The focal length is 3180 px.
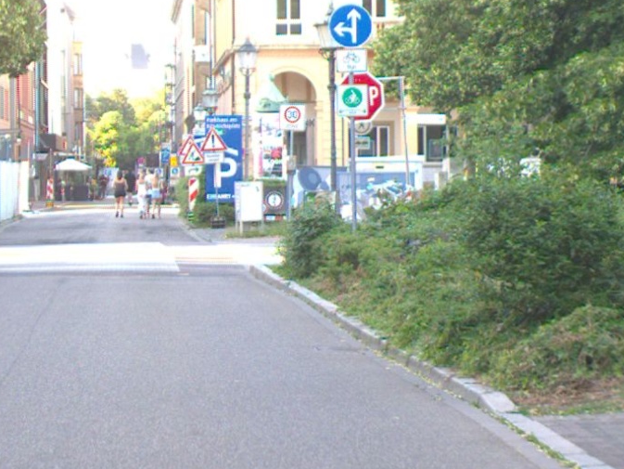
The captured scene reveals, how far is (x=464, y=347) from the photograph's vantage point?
956 inches

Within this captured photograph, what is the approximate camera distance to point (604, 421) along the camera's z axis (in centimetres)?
1932

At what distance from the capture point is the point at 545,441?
712 inches

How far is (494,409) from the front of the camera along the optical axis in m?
20.5

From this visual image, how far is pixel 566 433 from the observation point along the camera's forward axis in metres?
18.7

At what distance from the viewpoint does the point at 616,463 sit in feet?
55.4

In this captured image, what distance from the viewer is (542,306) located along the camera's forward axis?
22.2 meters

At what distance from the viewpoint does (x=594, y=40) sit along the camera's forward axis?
45.7 m

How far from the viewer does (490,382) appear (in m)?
22.2
